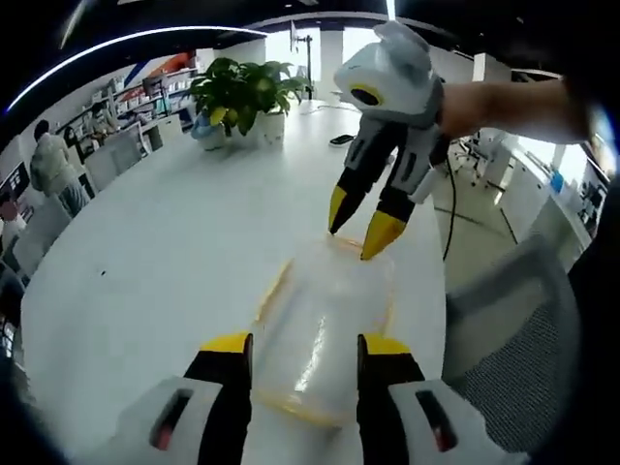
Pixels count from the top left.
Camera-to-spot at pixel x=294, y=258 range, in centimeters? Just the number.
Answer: 30.0
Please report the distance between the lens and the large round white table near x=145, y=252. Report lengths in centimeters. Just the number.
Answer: 30.7
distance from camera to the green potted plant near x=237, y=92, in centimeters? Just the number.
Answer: 44.7
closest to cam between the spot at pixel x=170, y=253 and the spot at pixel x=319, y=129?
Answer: spot at pixel x=170, y=253
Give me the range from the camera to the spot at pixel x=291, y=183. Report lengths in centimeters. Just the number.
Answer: 44.7
